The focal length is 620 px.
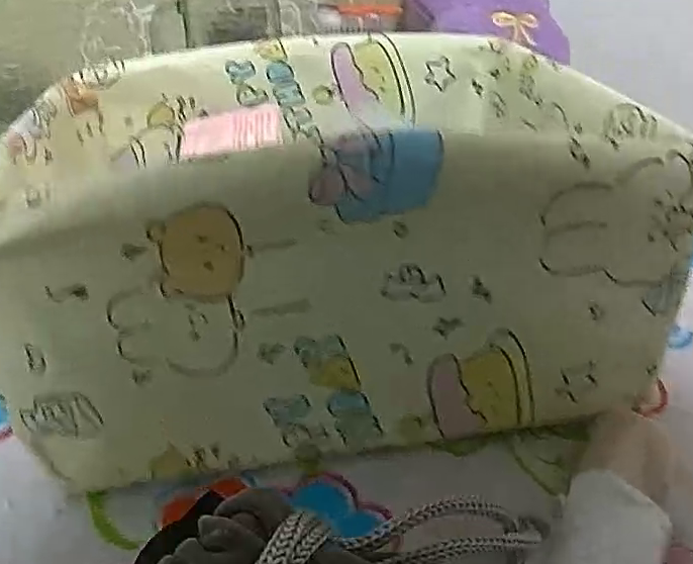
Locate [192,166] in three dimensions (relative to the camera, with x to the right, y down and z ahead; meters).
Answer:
(-0.030, -0.024, 0.122)

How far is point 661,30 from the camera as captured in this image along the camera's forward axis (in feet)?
2.212

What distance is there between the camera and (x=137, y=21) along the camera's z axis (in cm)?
55.7

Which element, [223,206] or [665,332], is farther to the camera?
[665,332]

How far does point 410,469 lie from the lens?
17.9 cm

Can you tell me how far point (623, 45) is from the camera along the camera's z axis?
0.678 metres

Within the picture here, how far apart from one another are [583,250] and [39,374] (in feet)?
0.452

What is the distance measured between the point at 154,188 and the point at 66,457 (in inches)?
3.34

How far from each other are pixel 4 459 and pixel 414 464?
14.0 cm

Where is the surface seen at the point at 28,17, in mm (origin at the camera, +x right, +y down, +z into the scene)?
(-294, -284, 521)

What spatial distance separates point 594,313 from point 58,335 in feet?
0.455

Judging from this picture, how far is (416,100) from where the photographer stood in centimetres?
27.2

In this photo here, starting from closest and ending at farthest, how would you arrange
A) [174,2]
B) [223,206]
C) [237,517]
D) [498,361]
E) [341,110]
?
[237,517] < [223,206] < [498,361] < [341,110] < [174,2]

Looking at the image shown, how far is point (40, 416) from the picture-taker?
14.5cm

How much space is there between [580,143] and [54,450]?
0.514ft

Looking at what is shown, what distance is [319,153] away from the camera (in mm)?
126

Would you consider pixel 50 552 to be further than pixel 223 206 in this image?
Yes

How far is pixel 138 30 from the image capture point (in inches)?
22.11

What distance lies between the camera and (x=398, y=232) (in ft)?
0.466

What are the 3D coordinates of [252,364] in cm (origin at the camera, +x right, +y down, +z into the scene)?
(-2.3, 2.0, 15.0)

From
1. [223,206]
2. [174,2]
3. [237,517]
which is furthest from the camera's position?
[174,2]

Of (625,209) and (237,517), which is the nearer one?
(237,517)

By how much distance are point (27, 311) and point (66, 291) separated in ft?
0.034
